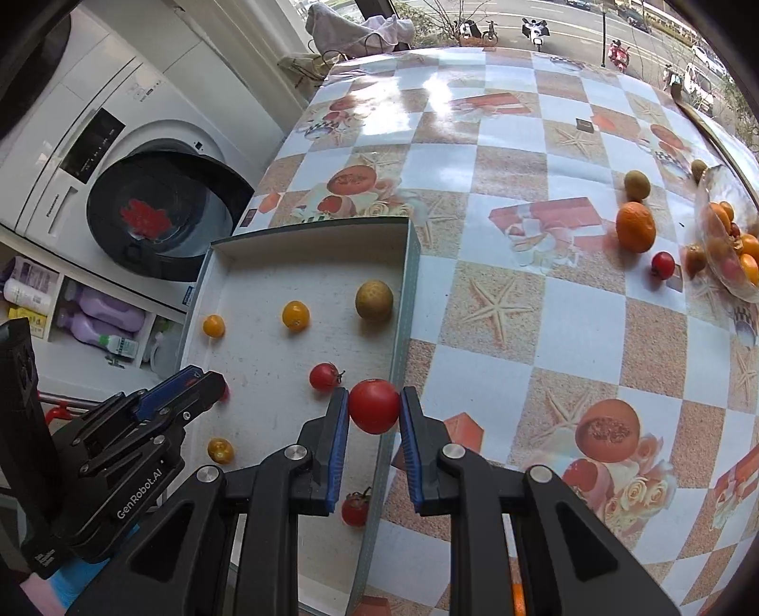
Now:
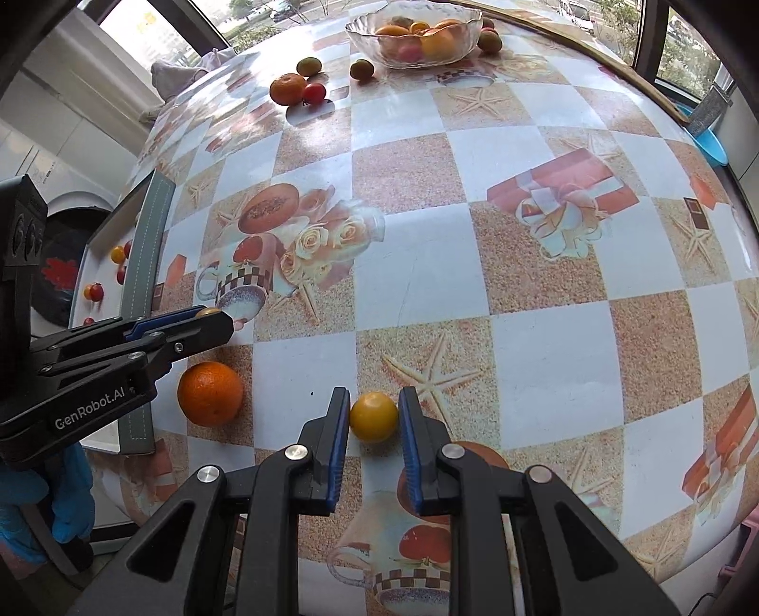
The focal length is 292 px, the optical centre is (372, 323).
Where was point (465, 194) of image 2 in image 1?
[710, 481]
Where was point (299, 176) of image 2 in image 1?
[644, 406]
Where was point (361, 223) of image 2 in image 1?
[664, 490]
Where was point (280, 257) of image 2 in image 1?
[608, 499]
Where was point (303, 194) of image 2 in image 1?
[643, 434]
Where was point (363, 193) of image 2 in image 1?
[675, 458]
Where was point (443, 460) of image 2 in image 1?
on the gripper
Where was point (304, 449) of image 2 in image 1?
on the gripper
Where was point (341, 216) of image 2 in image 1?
[657, 476]
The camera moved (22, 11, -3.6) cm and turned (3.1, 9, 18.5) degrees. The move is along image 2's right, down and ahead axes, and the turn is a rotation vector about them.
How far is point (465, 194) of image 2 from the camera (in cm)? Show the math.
In image 1: (710, 481)
Lens distortion: too large to triangulate
Depth by eye ≈ 14.4 cm
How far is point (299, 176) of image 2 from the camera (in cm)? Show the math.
In image 1: (644, 406)
Lens distortion: too large to triangulate
Depth by eye ≈ 18.5 cm
